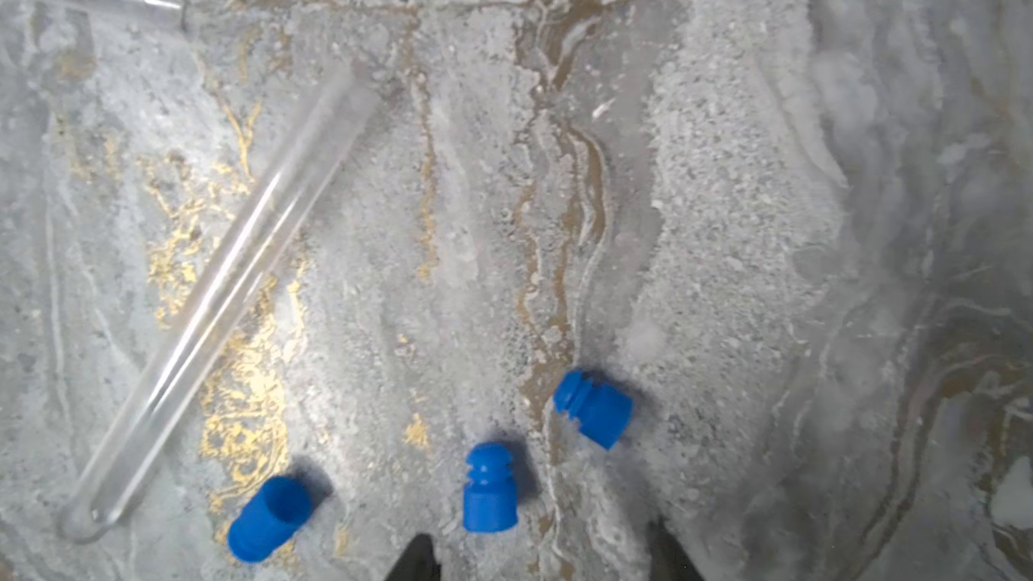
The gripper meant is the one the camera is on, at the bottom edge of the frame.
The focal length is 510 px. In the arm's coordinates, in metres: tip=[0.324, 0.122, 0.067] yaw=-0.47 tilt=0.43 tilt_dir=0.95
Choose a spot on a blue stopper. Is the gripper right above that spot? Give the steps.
Blue stopper: pixel (490, 488)
Spot straight below the gripper: (539, 449)
Offset right in the picture: about -0.014 m
Offset up in the picture: about -0.005 m
Picture right, in the arm's axes = (cos(yaw), sin(yaw)) = (cos(-0.47), sin(-0.47)) = (0.892, -0.453)
Picture up, in the arm's axes = (-sin(yaw), cos(yaw)) = (0.453, 0.892)
Move = offset right * picture right + offset up * picture up = -0.014 * (0.892, -0.453) + (-0.005) * (0.453, 0.892) = (-0.015, 0.002) m
Goal = tip + move = (0.324, 0.122) + (-0.015, 0.002) = (0.309, 0.124) m
Length of the move = sqrt((-0.015)^2 + 0.002^2) = 0.015 m
Lined up (within 0.02 m)? 0.015 < 0.02, so yes
